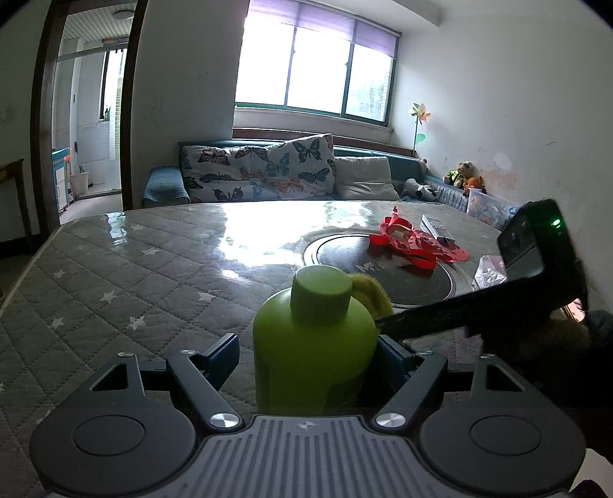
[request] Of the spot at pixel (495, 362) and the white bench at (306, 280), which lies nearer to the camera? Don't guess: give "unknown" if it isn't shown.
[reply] unknown
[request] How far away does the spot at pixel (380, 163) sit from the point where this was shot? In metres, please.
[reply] 2.217
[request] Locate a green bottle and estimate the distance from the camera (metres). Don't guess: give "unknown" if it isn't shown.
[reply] (314, 345), 0.106 m
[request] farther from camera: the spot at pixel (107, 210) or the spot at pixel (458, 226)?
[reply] spot at pixel (107, 210)
